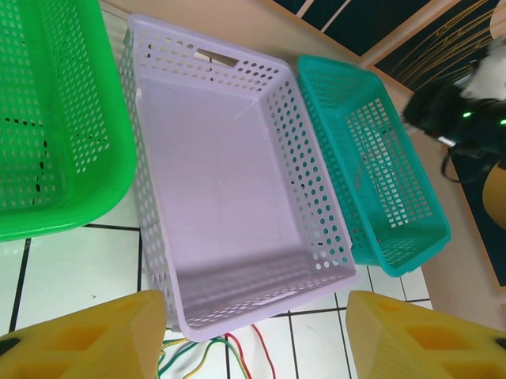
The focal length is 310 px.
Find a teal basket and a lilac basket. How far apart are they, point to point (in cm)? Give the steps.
Teal basket: pixel (379, 181), depth ~ 63.5 cm
Lilac basket: pixel (316, 181), depth ~ 44.8 cm
Offset across the image ~ 16.8 cm
Depth offset = 63.5 - 44.8 = 18.7 cm
Distance = sqrt(offset across the image**2 + depth offset**2) = sqrt(16.8**2 + 18.7**2) = 25.1 cm
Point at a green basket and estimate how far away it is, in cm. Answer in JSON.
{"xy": [47, 142], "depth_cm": 31.0}
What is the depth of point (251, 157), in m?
0.48
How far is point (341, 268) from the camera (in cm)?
41.3
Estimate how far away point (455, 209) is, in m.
0.68
